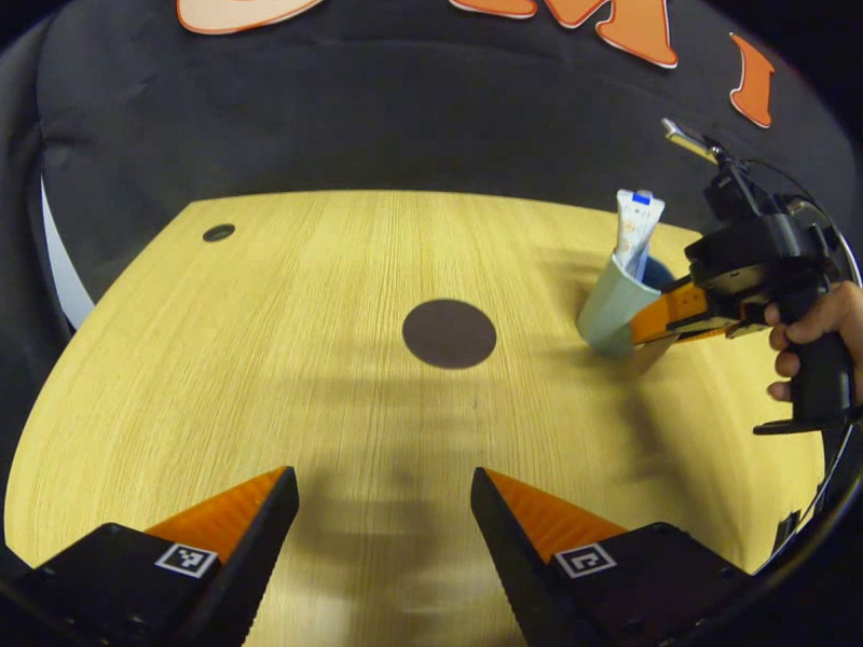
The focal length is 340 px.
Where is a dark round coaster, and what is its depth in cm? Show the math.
Pixel: (450, 329)
Edges: (402, 333), (495, 333)
Span in pixels = 495 - 402 = 93 px
Physical span ≈ 8.9 cm
Depth = focal length · physical span / span in pixels = 340 · 8.9 / 93 = 32.5 cm
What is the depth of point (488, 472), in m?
0.133
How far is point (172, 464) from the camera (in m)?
0.221
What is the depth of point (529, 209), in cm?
51.7
